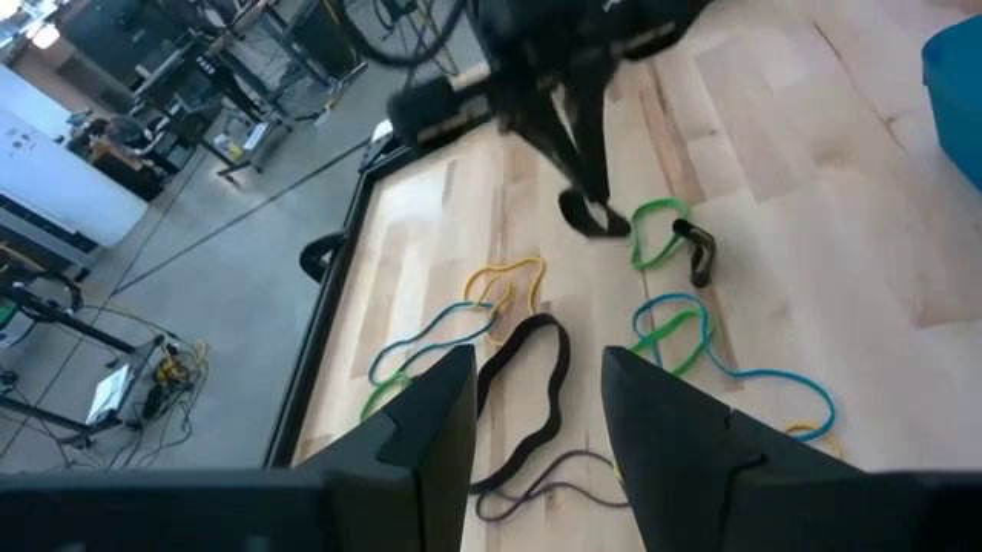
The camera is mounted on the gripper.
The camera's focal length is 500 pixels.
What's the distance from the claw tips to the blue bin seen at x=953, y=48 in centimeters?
32.3
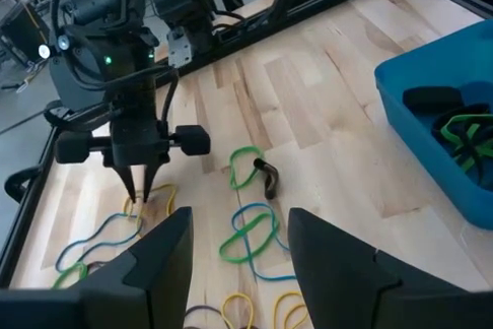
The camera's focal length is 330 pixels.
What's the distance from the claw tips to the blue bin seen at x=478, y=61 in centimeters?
38.6
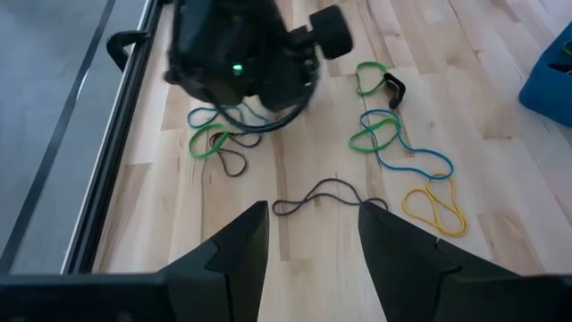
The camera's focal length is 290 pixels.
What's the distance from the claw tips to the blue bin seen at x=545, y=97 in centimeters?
39.0
